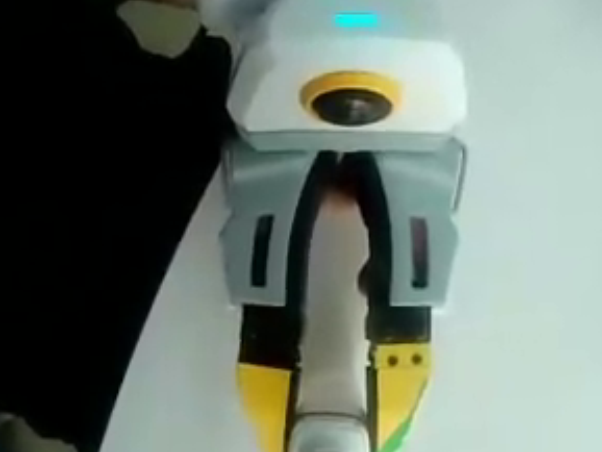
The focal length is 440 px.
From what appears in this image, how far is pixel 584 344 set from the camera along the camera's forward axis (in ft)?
0.731

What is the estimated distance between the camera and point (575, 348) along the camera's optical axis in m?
0.223

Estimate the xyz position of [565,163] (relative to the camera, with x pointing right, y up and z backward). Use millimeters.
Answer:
(162, 43, -238)

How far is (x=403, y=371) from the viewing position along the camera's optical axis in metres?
0.150

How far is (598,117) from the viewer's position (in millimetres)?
240

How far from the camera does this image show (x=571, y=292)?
0.228 m

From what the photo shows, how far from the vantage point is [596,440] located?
21.3 cm

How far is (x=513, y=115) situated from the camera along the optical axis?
244 mm

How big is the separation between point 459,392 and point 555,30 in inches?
9.87

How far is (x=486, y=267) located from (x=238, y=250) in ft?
0.483

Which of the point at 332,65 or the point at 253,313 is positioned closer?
the point at 332,65

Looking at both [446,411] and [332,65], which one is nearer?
[332,65]

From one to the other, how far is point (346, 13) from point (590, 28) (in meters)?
0.261

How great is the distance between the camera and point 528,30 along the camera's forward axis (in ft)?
0.823

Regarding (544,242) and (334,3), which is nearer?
(334,3)

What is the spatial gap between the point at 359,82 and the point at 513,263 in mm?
172

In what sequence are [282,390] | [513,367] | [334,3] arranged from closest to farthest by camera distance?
[334,3]
[282,390]
[513,367]

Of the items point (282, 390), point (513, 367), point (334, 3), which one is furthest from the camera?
point (513, 367)

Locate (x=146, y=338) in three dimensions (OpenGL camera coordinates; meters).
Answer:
(-0.092, -0.064, -0.245)

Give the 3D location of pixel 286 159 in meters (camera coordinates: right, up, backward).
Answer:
(-0.006, 0.026, -0.168)

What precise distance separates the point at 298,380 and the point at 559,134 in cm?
21.7

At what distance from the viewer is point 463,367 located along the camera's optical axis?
0.748 ft

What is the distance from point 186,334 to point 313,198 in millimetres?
125
